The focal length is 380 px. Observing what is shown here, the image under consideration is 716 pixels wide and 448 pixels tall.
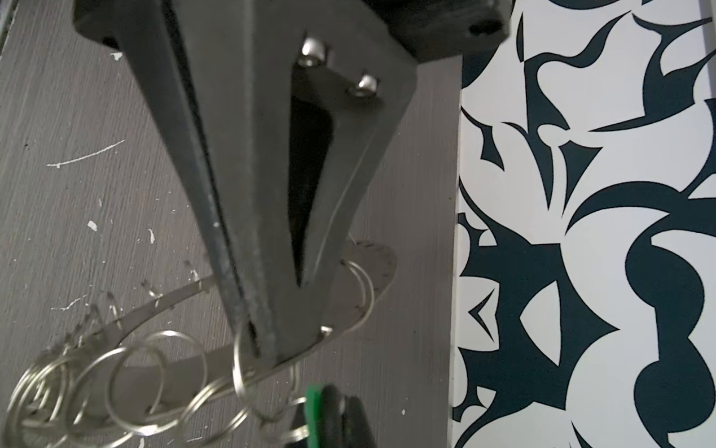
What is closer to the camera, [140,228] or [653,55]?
[140,228]

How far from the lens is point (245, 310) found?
85 millimetres

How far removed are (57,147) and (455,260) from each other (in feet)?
2.169

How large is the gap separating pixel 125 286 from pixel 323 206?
0.407m

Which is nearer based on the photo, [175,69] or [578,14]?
[175,69]

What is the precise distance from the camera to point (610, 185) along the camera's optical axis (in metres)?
0.592

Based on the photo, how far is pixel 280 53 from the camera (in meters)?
0.068

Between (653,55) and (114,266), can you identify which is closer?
(114,266)

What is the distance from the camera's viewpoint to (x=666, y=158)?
0.543m

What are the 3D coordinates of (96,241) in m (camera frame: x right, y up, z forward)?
(-0.288, -0.018, 0.397)

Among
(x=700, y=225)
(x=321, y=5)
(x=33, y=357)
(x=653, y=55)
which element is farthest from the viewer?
(x=653, y=55)

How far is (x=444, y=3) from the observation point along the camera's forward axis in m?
0.089

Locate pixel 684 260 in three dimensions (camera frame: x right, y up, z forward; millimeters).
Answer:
(407, -41, 514)

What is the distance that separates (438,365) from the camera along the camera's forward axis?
695mm

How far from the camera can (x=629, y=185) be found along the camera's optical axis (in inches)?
22.56

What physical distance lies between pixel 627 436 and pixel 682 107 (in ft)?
1.349

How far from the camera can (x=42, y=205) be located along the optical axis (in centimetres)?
37.1

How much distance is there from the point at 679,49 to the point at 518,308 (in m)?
0.417

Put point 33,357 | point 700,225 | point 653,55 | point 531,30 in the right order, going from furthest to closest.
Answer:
point 531,30, point 653,55, point 700,225, point 33,357

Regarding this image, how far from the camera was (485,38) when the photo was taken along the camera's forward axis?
97 millimetres

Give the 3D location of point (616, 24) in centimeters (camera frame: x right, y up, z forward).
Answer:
(40.5, 29.7, 61.6)

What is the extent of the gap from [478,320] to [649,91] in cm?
42.5

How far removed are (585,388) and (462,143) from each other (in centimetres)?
45.9
